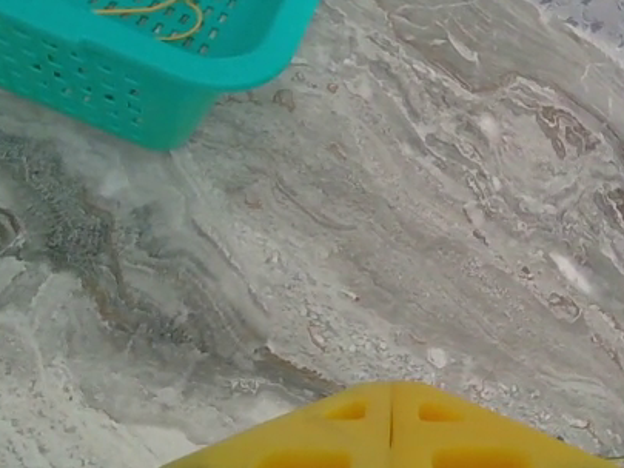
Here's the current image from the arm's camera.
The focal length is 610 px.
the surface at 586,419 depth estimate = 31.0 centimeters.
the surface at 88,63 depth estimate = 23.6 centimeters.
the surface at 165,317 depth estimate = 27.3 centimeters.
the surface at 62,216 depth estimate = 28.1 centimeters.
the surface at 593,110 depth estimate = 43.9 centimeters.
the surface at 302,397 depth estimate = 27.3 centimeters.
the surface at 385,10 distance to camera = 41.9 centimeters.
range the surface at 586,419 to the surface at 62,216 = 27.6 centimeters.
